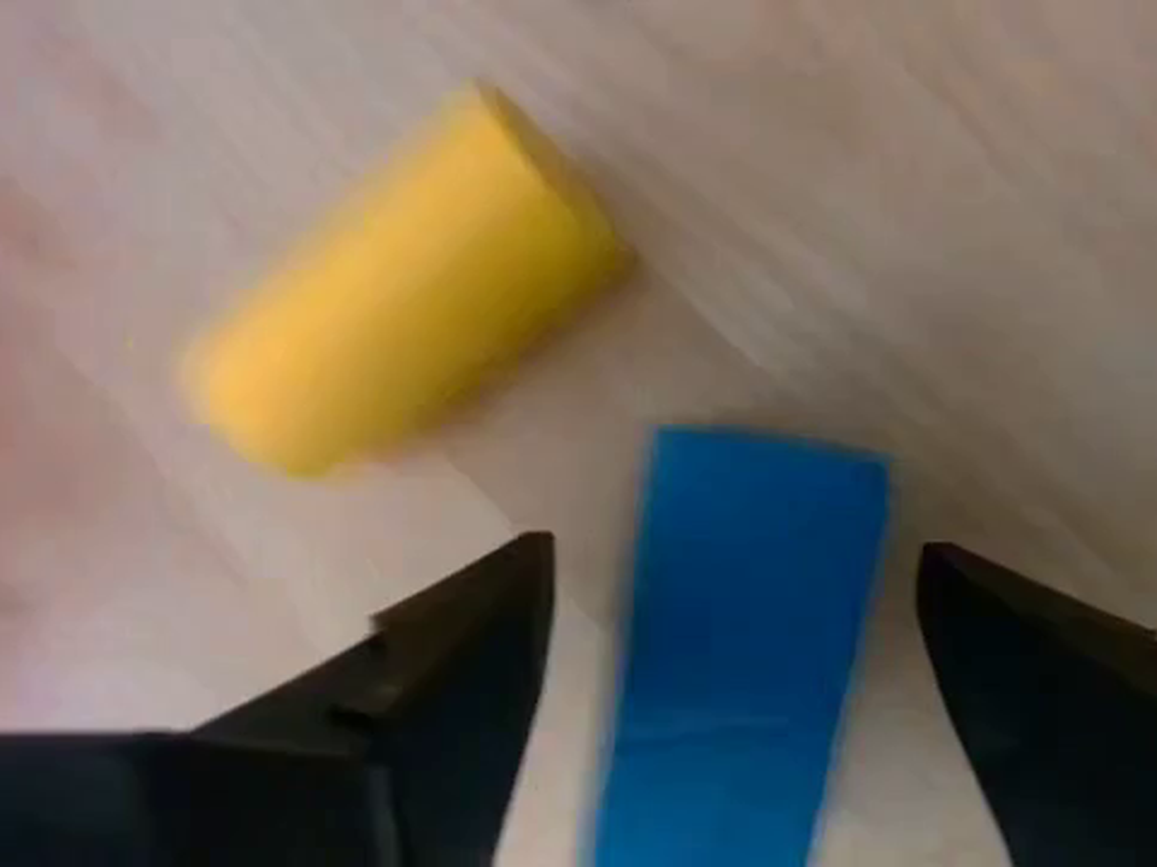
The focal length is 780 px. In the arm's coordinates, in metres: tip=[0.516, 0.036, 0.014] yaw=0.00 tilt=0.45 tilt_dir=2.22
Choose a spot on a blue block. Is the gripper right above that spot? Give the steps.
Blue block: at (746, 629)
Spot straight below the gripper: (751, 576)
Offset right in the image ~ 0.002 m
Offset up in the image ~ -0.004 m
Image right, in the arm's axes = (cos(yaw), sin(yaw)) = (cos(0.00), sin(0.00)) = (1.000, 0.000)
Image up, in the arm's axes = (-sin(yaw), cos(yaw)) = (0.000, 1.000)
Move = offset right * image right + offset up * image up = 0.002 * (1.000, 0.000) + (-0.004) * (0.000, 1.000) = (0.002, -0.004) m
New position = tip + move = (0.516, 0.036) + (0.002, -0.004) = (0.518, 0.032) m
Distance to move = sqrt(0.002**2 + (-0.004)**2) = 0.004 m
Lined up (within 0.02 m)? 0.004 < 0.02, so yes
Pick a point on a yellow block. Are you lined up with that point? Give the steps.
Yellow block: at (396, 290)
Spot straight below the gripper: (751, 576)
Offset right in the image ~ -0.046 m
Offset up in the image ~ 0.040 m
Image right, in the arm's axes = (cos(yaw), sin(yaw)) = (cos(0.00), sin(0.00)) = (1.000, 0.000)
Image up, in the arm's axes = (-sin(yaw), cos(yaw)) = (0.000, 1.000)
Move = offset right * image right + offset up * image up = -0.046 * (1.000, 0.000) + 0.040 * (0.000, 1.000) = (-0.046, 0.040) m
New position = tip + move = (0.516, 0.036) + (-0.046, 0.040) = (0.470, 0.076) m
Distance to move = sqrt((-0.046)**2 + 0.040**2) = 0.061 m
Lined up (within 0.02 m)? 0.061 >= 0.02, so no
